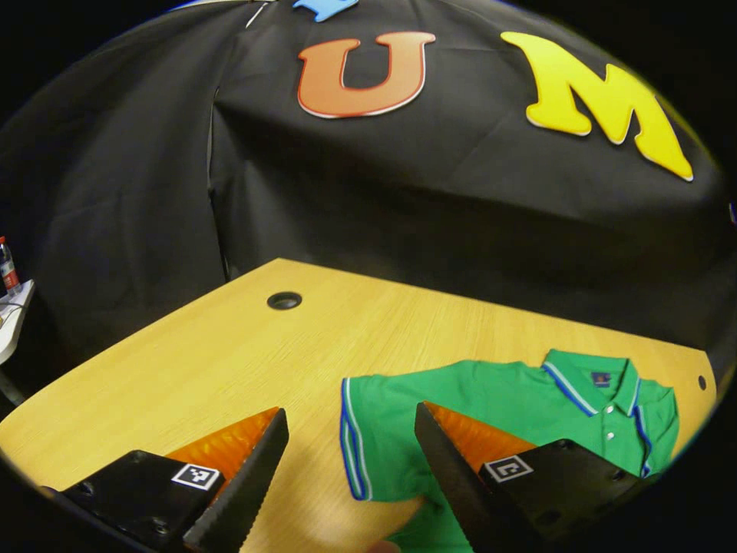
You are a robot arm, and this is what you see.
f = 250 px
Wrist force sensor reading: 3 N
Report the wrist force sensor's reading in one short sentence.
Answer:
The wrist force sensor reads 3 N.
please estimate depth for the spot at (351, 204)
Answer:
38.2 cm.
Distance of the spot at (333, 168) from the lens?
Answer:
35.8 cm.
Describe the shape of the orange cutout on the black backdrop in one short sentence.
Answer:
It is shaped like the letter U.
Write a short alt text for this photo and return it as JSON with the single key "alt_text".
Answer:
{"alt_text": "A green polo shirt lies on a light wooden table in front of a black fabric backdrop with colourful letters, seen between two gripper fingers."}
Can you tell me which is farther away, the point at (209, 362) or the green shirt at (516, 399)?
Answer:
The point at (209, 362).
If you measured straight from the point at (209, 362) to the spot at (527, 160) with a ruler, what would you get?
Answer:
46.9 cm.
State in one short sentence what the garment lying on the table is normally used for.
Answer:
It is normally worn on the upper body as clothing.
